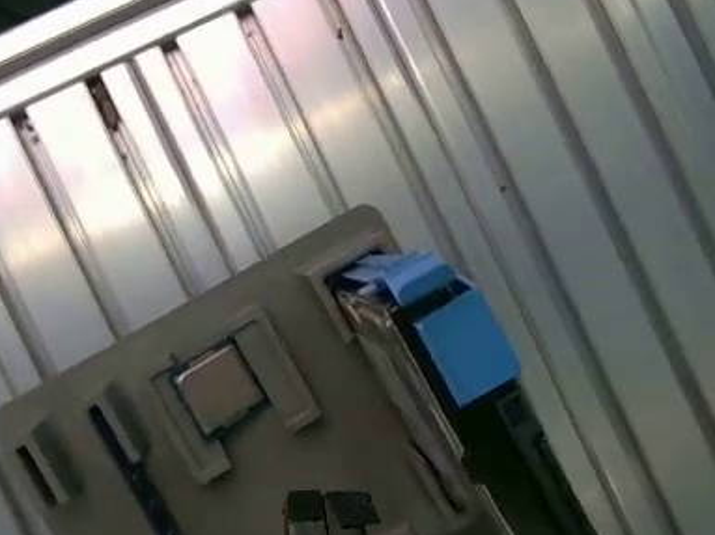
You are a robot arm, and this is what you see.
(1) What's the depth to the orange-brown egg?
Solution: There isn't an orange-brown egg in this view.
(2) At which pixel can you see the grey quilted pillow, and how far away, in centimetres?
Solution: There isn't a grey quilted pillow in this view.
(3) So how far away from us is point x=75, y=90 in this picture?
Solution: Point x=75, y=90 sits about 34.0 centimeters away.
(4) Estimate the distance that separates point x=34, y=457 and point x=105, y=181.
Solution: 12.9 centimeters or so.
